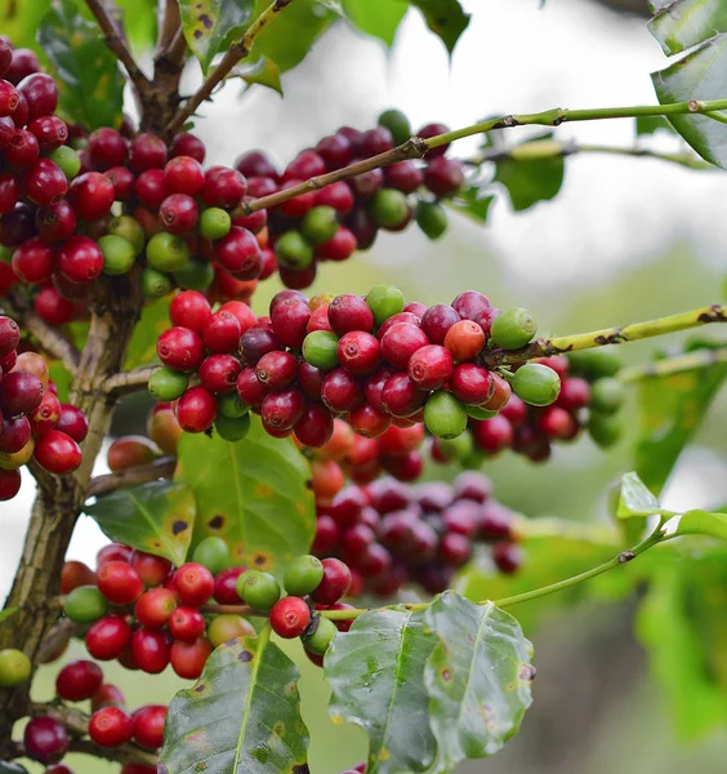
Depth estimate for the brown branch seen at column 335, row 176, please.
Answer: around 48.7 cm
Compare the green leaf seen at column 474, row 677 with the thin twig seen at column 133, row 476: which one is closer to the camera?
Answer: the green leaf
Is the leaf with brown spot seen at column 150, row 517 set back farther from the camera than point column 416, row 359? Return a boolean.
Answer: true
Judge whether the cluster of coffee cherries seen at column 351, row 198 lies more than 100 cm away from the camera. Return a boolean.
Answer: false
Tell me how far into the scene point column 342, row 199 sits, measured from the camera.
Answer: around 54.4 cm
What's the distance to point column 52, row 592 from the camera position?
Answer: around 51.4 cm
